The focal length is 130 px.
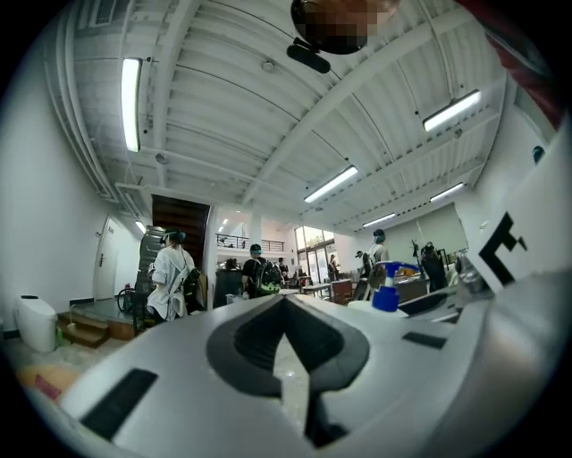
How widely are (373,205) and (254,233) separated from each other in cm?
351.6

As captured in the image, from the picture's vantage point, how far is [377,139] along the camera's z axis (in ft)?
5.307

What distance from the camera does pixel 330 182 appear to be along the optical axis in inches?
83.89

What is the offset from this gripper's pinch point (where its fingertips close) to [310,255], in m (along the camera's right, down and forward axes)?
(0.803, 0.844, 4.247)

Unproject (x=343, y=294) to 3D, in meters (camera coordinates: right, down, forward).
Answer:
(1.838, 2.126, 3.849)

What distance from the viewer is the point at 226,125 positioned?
137.0 centimetres

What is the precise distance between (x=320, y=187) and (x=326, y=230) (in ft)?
6.687

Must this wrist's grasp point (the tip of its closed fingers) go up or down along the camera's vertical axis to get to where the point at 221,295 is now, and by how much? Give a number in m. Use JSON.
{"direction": "down", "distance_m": 1.196}

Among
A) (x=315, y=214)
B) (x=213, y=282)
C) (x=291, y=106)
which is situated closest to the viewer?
(x=291, y=106)

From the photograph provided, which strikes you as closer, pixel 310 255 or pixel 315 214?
pixel 315 214

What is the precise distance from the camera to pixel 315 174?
2.408m

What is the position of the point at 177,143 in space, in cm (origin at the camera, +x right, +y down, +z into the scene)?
(-154.3, -120.6, 140.7)

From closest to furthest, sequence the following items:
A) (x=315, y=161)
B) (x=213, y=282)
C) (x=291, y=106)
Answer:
(x=291, y=106) < (x=315, y=161) < (x=213, y=282)

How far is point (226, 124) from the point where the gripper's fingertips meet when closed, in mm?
1989

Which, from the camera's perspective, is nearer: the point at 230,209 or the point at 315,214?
the point at 230,209

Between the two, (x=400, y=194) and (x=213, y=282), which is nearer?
(x=213, y=282)

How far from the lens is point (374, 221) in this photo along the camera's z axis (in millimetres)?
3821

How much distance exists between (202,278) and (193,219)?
5.224 feet

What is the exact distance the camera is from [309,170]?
2.285 metres

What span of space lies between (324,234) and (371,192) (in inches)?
75.64

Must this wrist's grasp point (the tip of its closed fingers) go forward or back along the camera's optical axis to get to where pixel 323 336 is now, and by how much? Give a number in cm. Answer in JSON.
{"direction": "back", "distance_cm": 4.5}

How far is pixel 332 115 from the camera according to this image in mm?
1349

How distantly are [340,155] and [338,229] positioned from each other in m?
2.673

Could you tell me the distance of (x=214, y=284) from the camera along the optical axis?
93.85 inches

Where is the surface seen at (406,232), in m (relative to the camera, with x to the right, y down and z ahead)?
(4.296, 0.136, 3.867)

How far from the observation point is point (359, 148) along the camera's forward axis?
5.995 feet

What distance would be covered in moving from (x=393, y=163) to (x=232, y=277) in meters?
3.828
